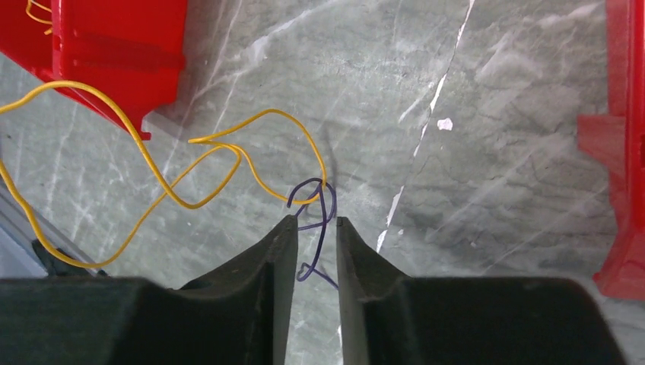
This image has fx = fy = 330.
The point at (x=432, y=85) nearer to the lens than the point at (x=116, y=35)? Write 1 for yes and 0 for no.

1

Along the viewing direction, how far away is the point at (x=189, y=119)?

It's about 244 millimetres away.

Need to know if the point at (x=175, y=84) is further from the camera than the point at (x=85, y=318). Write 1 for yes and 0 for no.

1

